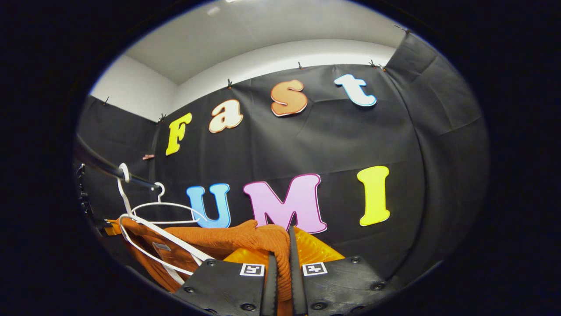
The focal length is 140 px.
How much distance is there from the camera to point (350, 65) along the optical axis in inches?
27.10

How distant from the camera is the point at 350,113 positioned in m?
0.600

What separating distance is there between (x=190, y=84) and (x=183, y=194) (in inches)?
83.09

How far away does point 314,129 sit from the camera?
63.1 centimetres

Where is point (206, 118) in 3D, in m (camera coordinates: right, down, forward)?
(-0.495, -0.323, 0.791)

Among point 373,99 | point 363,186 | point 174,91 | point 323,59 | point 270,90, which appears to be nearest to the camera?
point 363,186

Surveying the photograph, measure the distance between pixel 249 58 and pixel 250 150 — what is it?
6.253ft

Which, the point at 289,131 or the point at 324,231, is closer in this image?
the point at 324,231

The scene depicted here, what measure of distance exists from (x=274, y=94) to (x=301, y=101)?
0.174 m

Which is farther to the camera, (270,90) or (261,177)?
(270,90)

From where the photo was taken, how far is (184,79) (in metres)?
1.589

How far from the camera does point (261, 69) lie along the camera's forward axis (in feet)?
4.464

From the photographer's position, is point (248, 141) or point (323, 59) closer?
point (248, 141)

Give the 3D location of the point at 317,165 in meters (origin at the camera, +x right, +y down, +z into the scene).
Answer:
(0.155, 0.017, 0.579)

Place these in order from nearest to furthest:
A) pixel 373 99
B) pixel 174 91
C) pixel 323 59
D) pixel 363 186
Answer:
pixel 363 186 → pixel 373 99 → pixel 323 59 → pixel 174 91

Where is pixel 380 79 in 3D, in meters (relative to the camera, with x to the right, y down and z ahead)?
(0.682, -0.646, 0.608)

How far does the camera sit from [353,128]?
57.9cm

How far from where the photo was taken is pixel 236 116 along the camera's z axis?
2.445ft

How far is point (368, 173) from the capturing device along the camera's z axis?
50.7 centimetres

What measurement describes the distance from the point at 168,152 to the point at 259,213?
855 mm

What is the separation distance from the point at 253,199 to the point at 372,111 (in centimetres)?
77.7

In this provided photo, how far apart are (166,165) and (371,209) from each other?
1286 millimetres

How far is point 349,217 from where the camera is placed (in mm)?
492
